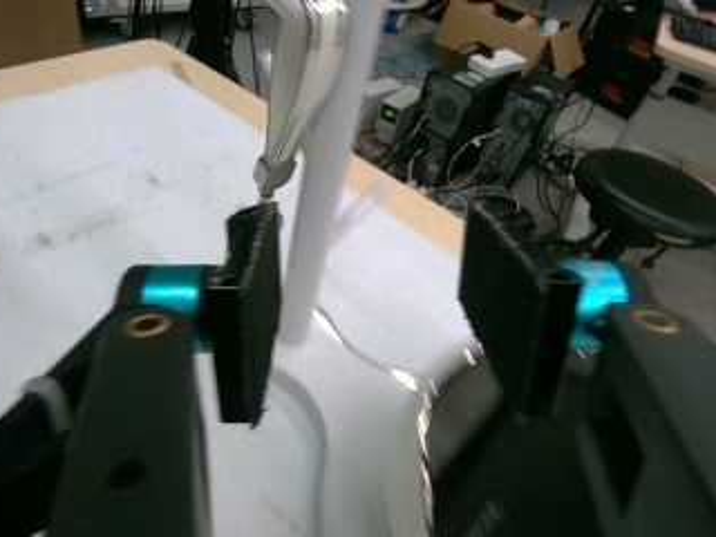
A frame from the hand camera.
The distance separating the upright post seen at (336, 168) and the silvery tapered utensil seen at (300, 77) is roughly 55 mm.
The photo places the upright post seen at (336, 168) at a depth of 217 mm.
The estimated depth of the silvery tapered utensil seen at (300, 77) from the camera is 167 mm.
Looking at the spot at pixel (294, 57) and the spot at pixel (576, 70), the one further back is the spot at pixel (576, 70).
